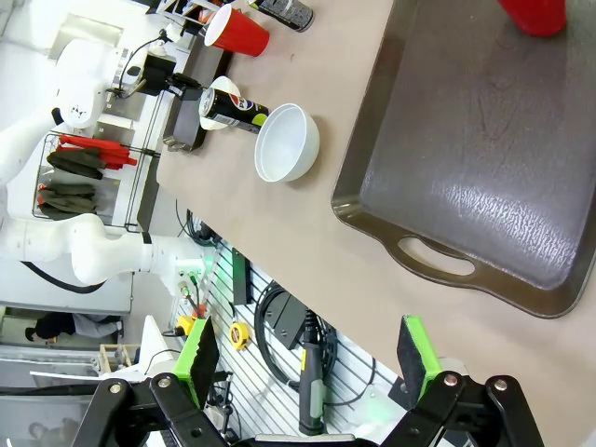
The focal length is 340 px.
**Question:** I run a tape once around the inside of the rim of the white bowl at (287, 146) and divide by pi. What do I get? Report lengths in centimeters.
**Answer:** 11

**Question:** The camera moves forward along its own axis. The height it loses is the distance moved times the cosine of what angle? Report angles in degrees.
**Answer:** 49

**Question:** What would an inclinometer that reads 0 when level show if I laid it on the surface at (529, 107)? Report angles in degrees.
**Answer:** 0

